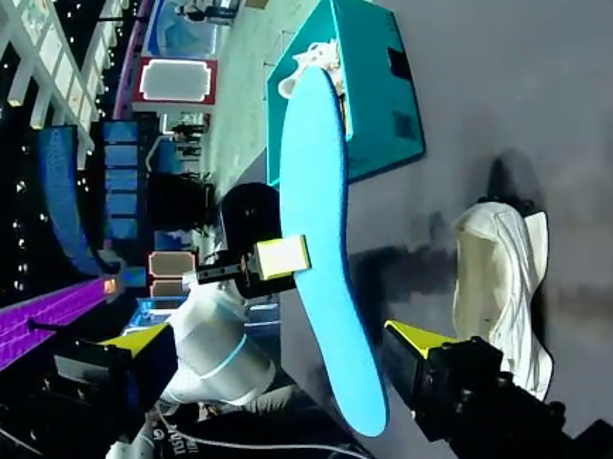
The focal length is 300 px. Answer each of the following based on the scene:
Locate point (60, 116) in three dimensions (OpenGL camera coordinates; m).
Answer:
(-6.536, 3.027, -5.564)

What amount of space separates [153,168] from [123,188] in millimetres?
942

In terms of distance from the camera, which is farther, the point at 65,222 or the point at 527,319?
the point at 65,222

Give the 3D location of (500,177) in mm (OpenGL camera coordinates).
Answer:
(245, 62, -314)

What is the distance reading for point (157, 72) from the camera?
6.435 m

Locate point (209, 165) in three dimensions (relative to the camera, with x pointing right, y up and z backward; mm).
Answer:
(-2418, 1602, -7128)

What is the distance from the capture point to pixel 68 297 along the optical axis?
581.2cm

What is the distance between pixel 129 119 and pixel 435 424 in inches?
337.50

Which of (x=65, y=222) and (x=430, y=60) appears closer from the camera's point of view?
(x=430, y=60)

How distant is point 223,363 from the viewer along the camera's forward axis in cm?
37.1

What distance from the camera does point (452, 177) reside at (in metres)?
0.390

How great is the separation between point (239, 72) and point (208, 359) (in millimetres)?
5921

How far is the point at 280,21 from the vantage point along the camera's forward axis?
3.216m

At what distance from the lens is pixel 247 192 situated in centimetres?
29.3

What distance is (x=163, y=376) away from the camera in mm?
93

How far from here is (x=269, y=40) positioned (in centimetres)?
361.0

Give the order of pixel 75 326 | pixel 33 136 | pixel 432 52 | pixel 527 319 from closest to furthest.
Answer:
pixel 527 319 < pixel 432 52 < pixel 33 136 < pixel 75 326

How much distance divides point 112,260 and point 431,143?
26.694 ft

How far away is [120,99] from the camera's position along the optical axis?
6.445 m

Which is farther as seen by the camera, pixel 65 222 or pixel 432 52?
pixel 65 222

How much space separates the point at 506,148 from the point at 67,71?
9.269m

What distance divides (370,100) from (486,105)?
6.55 inches

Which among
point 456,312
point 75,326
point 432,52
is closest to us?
point 456,312
